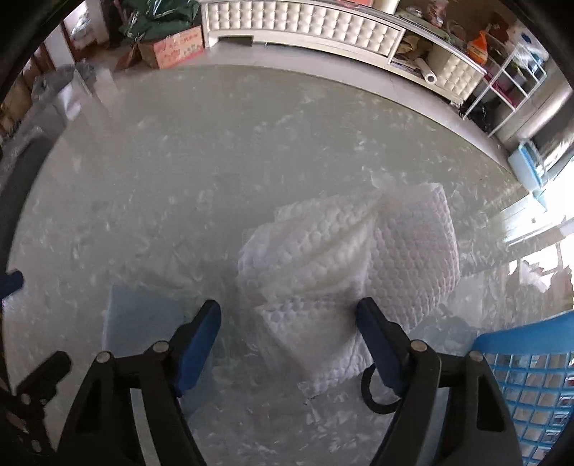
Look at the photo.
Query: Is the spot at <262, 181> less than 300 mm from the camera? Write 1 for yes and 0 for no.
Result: 1
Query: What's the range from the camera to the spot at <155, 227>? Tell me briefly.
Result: It's 121 mm away.
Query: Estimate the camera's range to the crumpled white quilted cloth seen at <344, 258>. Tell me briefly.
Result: It's about 103 mm away.
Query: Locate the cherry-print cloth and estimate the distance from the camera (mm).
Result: I can't see the cherry-print cloth here.
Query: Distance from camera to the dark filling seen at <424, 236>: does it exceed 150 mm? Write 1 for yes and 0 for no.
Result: I can't spot any dark filling.
